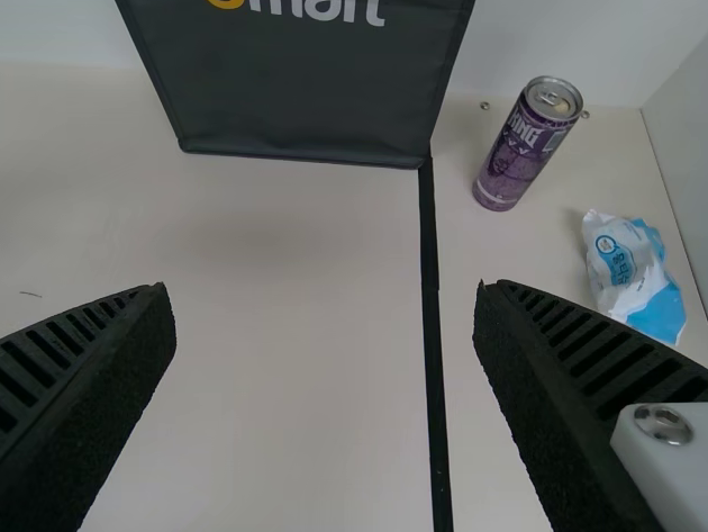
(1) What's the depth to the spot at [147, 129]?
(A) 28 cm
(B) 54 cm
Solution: (B)
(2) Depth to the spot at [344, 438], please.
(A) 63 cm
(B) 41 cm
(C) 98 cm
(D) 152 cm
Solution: (B)
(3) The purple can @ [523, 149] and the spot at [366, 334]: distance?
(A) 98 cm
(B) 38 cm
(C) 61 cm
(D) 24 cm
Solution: (D)
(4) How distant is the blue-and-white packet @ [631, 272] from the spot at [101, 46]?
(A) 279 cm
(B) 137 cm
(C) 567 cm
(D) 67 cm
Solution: (D)
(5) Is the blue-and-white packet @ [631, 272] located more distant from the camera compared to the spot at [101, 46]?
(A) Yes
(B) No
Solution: (B)
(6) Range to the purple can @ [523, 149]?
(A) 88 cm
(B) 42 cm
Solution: (B)
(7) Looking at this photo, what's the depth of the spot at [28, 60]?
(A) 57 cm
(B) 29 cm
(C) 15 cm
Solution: (A)
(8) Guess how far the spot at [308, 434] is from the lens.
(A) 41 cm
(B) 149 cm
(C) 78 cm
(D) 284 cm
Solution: (A)
